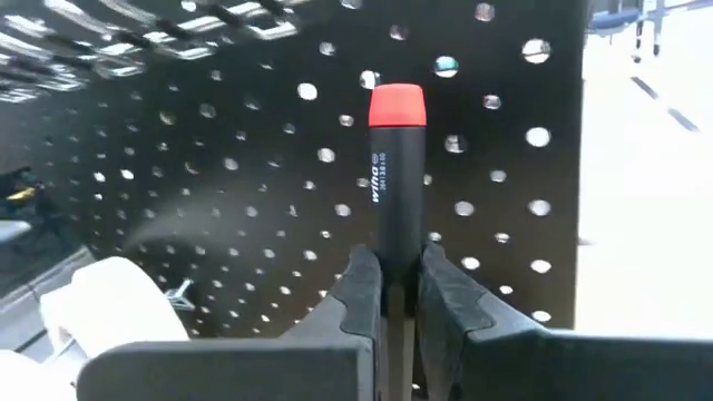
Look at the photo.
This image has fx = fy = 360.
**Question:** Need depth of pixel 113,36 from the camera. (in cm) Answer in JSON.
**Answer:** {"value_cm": 13.2}

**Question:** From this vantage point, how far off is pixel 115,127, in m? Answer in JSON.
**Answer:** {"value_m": 0.181}

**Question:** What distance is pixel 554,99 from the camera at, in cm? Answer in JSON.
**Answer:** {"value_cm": 10.2}

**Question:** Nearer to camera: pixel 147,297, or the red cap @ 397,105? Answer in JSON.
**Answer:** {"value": "red cap @ 397,105"}

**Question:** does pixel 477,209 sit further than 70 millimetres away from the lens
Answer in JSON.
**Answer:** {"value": true}

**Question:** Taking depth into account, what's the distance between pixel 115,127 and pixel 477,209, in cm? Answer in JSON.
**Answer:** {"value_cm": 17.9}

